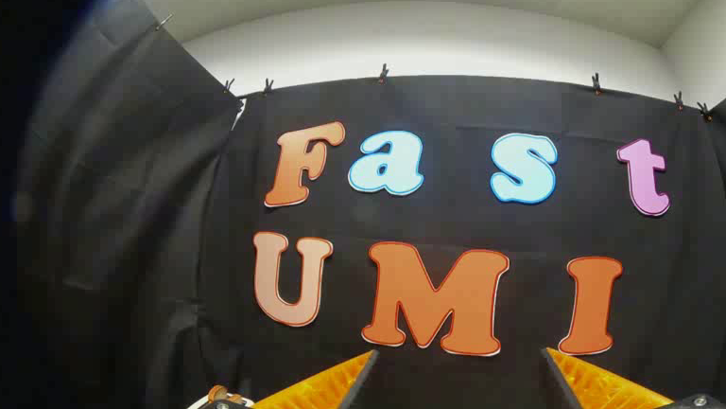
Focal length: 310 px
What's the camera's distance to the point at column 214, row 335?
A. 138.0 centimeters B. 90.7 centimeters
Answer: B
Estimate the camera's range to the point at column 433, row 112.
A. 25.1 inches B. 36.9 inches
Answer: B
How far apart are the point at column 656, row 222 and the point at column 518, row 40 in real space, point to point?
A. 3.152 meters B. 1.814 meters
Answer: B
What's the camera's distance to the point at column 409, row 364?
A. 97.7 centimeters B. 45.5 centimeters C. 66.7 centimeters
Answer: C
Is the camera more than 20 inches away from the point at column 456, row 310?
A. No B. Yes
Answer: B
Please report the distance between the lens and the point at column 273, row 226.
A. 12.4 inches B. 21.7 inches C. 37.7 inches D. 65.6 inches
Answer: C
